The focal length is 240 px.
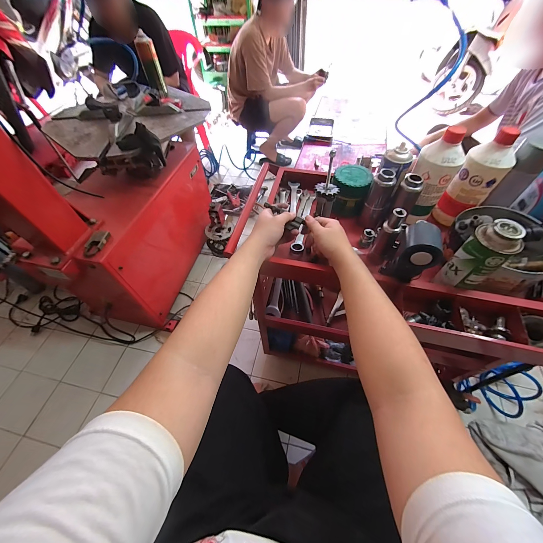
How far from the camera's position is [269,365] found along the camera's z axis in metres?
1.095

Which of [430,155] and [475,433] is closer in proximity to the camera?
[430,155]

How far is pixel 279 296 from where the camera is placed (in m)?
0.847

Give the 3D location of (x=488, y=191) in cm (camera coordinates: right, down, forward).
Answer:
(50.3, -18.4, 56.5)

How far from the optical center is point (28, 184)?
76.1cm

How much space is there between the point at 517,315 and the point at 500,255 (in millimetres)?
141

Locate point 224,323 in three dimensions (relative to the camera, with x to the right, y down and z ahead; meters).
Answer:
(-0.064, 0.071, 0.331)

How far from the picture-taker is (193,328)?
0.303 metres

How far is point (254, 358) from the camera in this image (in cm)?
110.8

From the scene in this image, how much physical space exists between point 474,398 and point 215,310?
2.877 feet

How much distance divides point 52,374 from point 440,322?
1.514m

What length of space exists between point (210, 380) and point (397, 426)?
21.6 centimetres

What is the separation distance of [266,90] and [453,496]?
7.209ft

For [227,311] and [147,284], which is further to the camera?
[147,284]

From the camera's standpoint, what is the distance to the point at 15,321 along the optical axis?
1.233 meters

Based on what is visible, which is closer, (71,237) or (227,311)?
(227,311)

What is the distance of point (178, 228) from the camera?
1.430m

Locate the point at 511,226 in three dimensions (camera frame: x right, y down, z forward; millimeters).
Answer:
(383, -71, 390)

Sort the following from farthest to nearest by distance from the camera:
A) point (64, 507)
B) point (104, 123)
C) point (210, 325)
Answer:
point (104, 123), point (210, 325), point (64, 507)

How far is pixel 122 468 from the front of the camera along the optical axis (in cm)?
19.2

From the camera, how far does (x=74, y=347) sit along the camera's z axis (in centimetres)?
117.7

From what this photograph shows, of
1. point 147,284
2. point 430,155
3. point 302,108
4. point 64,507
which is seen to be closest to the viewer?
point 64,507

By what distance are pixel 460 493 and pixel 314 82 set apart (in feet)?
7.038
